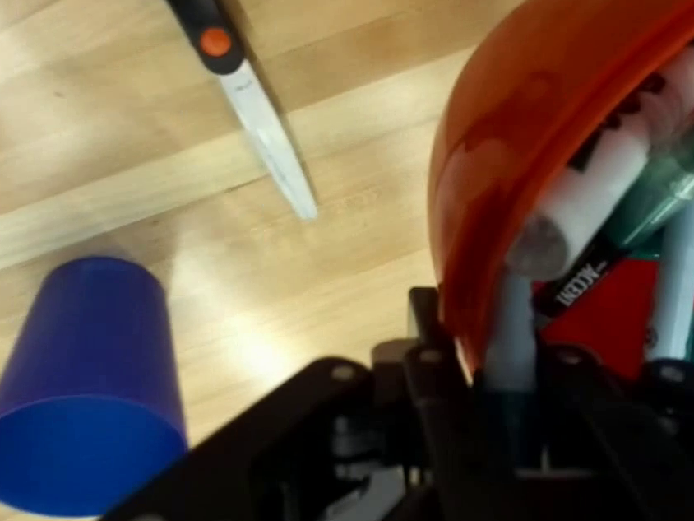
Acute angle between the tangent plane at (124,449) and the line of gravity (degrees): 9
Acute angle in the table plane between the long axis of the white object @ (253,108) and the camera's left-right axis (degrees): 70
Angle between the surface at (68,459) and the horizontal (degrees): 83
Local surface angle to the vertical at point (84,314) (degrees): 8
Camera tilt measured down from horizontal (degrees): 49
